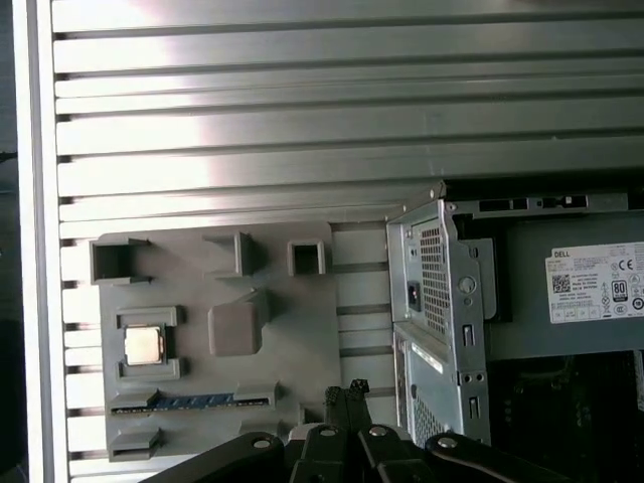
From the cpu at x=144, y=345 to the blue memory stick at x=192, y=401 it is 6.6 centimetres.
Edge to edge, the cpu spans 3.6 centimetres.
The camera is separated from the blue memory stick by 35.4 centimetres.
